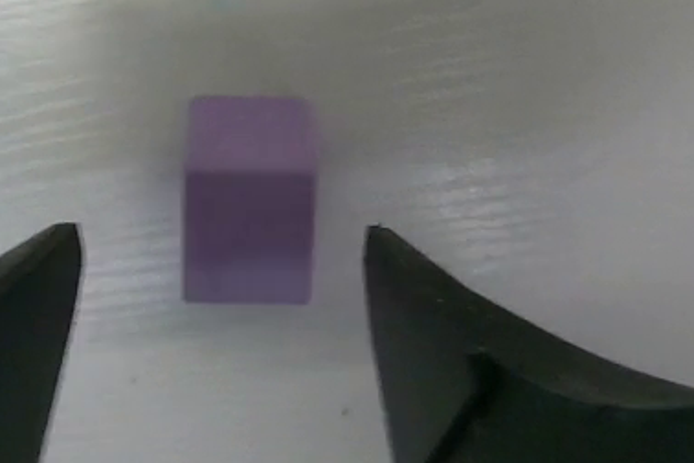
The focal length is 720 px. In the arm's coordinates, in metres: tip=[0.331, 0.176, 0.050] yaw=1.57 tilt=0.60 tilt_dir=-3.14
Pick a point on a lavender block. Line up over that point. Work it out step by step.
Lavender block: at (250, 203)
Going straight down, the gripper lands at: (221, 226)
Gap right in the picture ≈ 0.006 m
Gap up in the picture ≈ 0.006 m
Picture right, in the arm's axes = (cos(yaw), sin(yaw)) = (cos(1.57), sin(1.57)) = (0.001, 1.000)
Picture up, in the arm's axes = (-sin(yaw), cos(yaw)) = (-1.000, 0.001)
Move = gap right × picture right + gap up × picture up = 0.006 × (0.001, 1.000) + 0.006 × (-1.000, 0.001) = (-0.006, 0.006) m
Target = tip + move = (0.331, 0.176) + (-0.006, 0.006) = (0.325, 0.182) m
Length of the move = √((-0.006)² + 0.006²) = 0.008 m
Lined up to begin with (within 0.02 m)? 0.008 < 0.02, so yes
